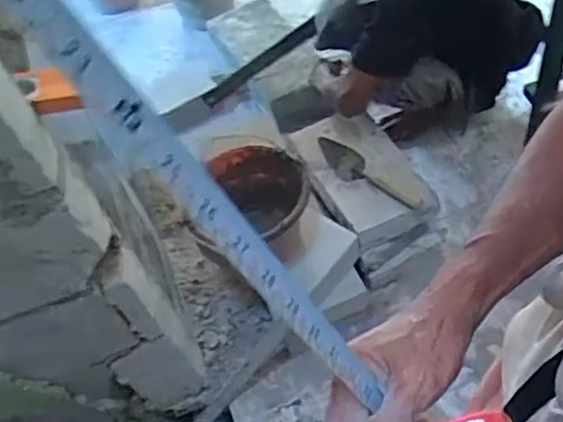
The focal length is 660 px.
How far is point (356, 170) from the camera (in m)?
1.450
